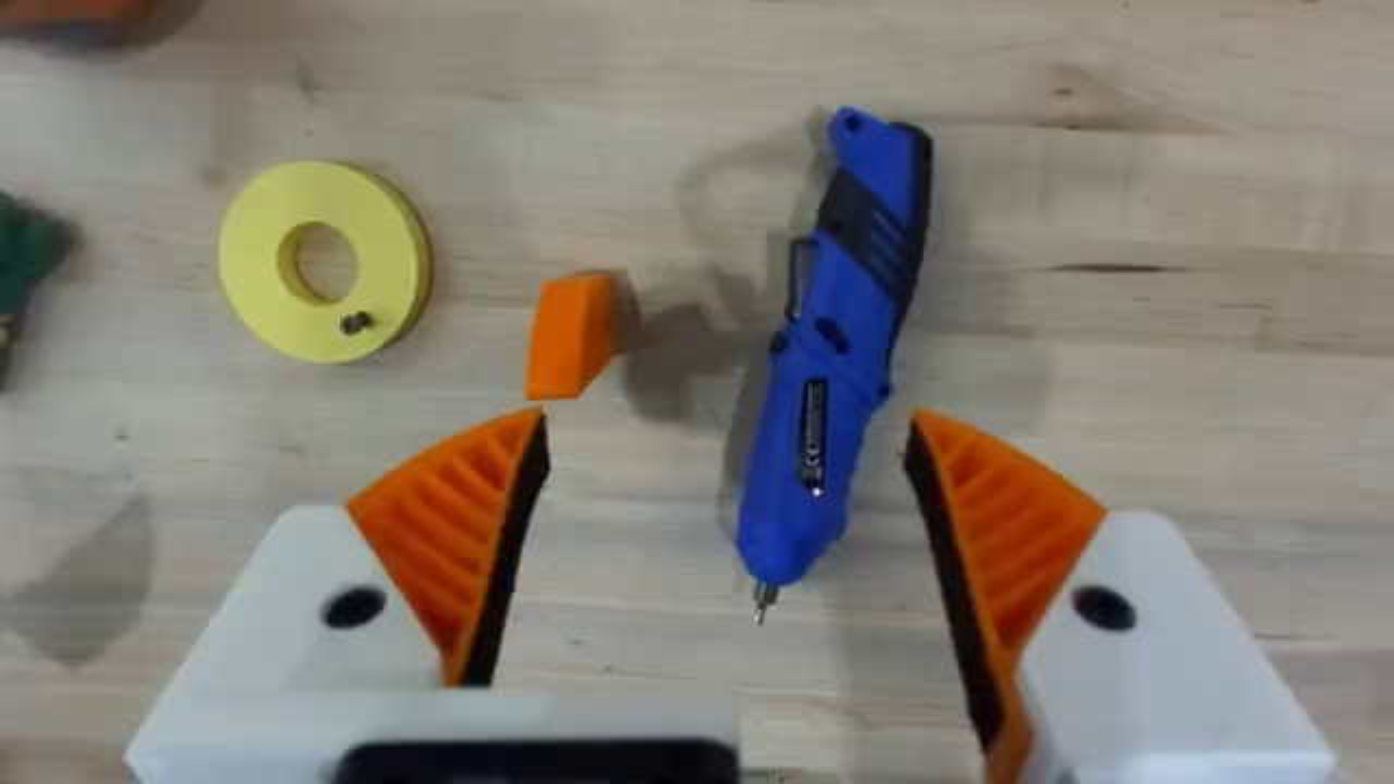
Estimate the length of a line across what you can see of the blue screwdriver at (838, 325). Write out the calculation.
Real size ≈ 21.9 cm
Endpoints: (770, 603), (888, 123)
Size in pixels = √((888 - 770)² + (603 - 123)²) = 494 px
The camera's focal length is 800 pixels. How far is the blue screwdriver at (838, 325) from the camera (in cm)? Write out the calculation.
Depth = focal length · real size / size in pixels = 800 · 21.9 / 494 = 35.5 cm
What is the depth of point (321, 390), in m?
0.380
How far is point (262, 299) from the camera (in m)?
0.356
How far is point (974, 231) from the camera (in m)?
0.356
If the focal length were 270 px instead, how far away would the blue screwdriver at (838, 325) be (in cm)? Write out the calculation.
Depth = focal length · real size / size in pixels = 270 · 21.9 / 494 = 12.0 cm
